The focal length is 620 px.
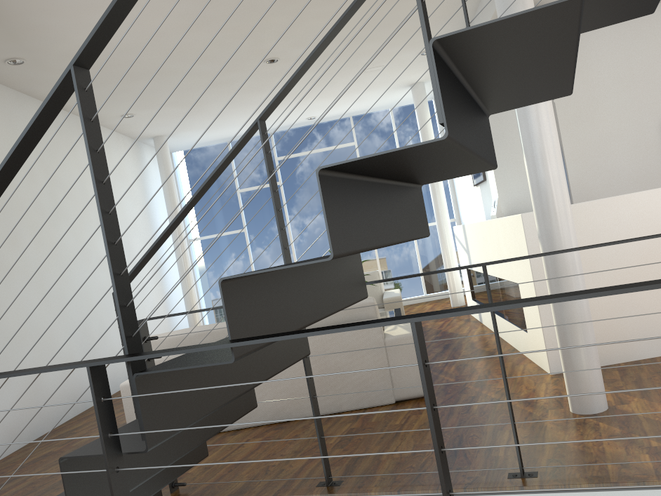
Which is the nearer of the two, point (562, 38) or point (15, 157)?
point (562, 38)

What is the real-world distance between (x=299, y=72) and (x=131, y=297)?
1052 millimetres

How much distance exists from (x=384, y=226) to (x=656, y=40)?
422cm

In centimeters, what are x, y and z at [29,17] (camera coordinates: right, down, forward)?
(-165, -127, 343)

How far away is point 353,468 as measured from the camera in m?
2.38

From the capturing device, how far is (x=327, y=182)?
118 cm

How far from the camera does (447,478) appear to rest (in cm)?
105

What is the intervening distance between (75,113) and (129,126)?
0.81 meters

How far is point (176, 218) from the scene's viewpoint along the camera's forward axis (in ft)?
7.42

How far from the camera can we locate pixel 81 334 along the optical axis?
15.7ft

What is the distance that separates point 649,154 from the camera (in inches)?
187

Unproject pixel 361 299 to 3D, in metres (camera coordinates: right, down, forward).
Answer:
(0.10, 0.17, 2.01)

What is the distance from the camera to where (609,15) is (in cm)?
168

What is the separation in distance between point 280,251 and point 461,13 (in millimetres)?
3916

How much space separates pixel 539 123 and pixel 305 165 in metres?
5.40

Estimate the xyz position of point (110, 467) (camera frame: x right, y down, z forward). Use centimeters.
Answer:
(-45, 45, 128)

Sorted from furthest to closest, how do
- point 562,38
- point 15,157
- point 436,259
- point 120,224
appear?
point 436,259 → point 120,224 → point 15,157 → point 562,38

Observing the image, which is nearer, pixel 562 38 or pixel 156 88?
pixel 562 38

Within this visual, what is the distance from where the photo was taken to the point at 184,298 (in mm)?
6815

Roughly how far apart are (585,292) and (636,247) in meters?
2.50

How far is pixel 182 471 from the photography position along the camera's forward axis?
2175 mm

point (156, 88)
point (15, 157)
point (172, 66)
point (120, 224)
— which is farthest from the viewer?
point (120, 224)

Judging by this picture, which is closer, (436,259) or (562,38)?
(562,38)
